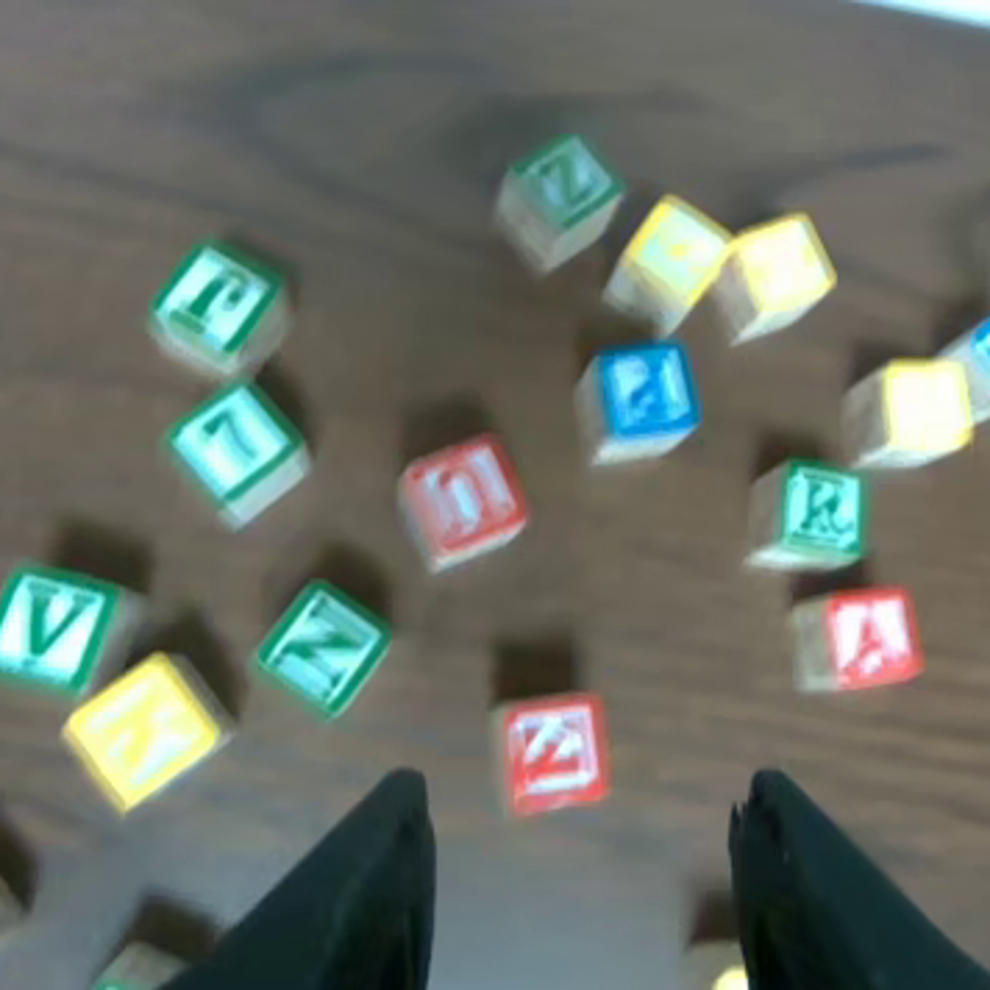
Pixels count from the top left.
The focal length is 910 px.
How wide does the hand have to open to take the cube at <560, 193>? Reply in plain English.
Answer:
I'd estimate 4.2 cm.
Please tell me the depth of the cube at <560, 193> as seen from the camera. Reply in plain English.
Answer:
Approximately 30.6 cm.
